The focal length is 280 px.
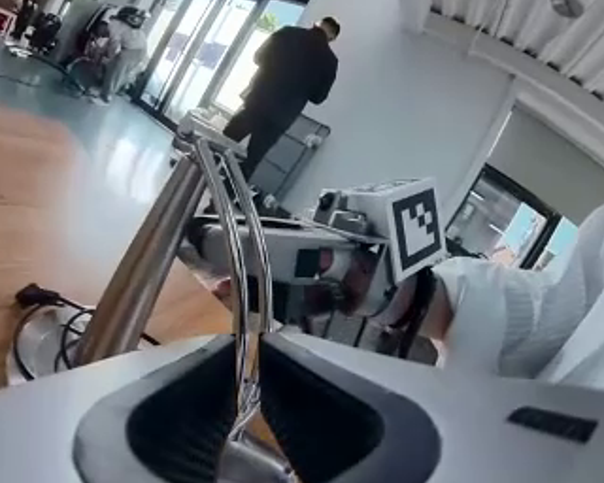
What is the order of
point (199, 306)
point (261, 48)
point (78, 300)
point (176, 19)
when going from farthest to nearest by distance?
point (176, 19)
point (261, 48)
point (199, 306)
point (78, 300)

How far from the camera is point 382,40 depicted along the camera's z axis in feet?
8.307

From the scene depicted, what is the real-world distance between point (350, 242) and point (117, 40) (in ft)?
13.237

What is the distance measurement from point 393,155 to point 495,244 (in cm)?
133.2

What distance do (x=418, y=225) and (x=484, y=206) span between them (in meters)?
2.958

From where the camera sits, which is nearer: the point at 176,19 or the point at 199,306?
the point at 199,306

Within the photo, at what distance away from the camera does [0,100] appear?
1340mm

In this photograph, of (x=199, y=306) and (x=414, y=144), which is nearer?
(x=199, y=306)

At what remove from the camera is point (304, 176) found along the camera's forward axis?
9.572 feet

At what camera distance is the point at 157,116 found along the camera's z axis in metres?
3.922

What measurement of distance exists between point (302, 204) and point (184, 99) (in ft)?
8.797

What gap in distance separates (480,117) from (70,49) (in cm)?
669.9

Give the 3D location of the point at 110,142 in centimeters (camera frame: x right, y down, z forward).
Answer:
(-179.3, -90.7, 218.7)

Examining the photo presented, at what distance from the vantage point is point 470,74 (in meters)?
2.359

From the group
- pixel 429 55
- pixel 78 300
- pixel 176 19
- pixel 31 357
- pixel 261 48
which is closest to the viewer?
pixel 31 357

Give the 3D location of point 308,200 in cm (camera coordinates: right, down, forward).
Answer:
(7.4, -41.6, 294.0)

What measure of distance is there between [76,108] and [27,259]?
333.3 centimetres

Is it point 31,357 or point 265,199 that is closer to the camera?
point 31,357

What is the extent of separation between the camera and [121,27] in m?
2.438

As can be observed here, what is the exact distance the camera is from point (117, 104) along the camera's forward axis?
3.383 m

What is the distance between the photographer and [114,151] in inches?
82.28

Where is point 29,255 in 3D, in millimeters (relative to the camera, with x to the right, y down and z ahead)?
(-339, 32, 263)

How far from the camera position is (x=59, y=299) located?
0.220 m
